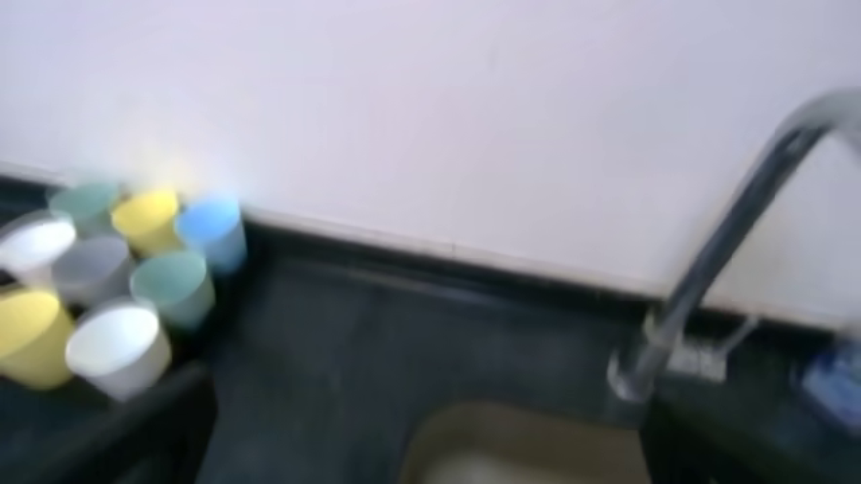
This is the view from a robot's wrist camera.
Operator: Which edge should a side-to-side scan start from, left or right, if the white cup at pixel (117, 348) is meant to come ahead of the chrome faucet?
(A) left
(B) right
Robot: A
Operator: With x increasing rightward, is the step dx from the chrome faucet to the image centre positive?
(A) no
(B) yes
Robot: A
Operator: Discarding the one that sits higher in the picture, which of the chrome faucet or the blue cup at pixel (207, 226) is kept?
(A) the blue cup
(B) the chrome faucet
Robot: B
